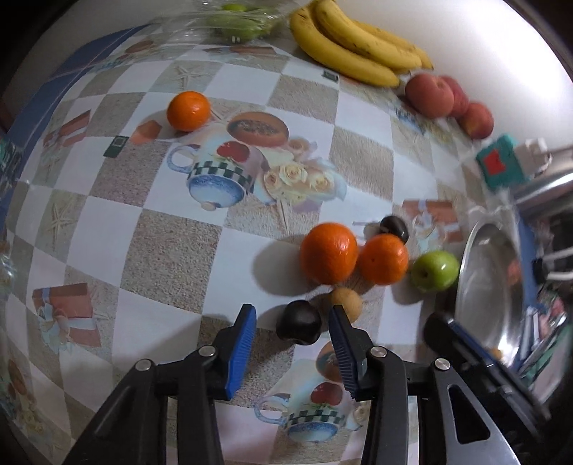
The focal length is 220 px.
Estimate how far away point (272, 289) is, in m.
0.15
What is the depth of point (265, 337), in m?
0.14
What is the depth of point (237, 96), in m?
0.17
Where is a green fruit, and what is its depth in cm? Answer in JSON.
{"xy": [434, 270], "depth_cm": 14.4}
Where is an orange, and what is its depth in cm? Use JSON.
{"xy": [329, 249], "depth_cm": 12.3}
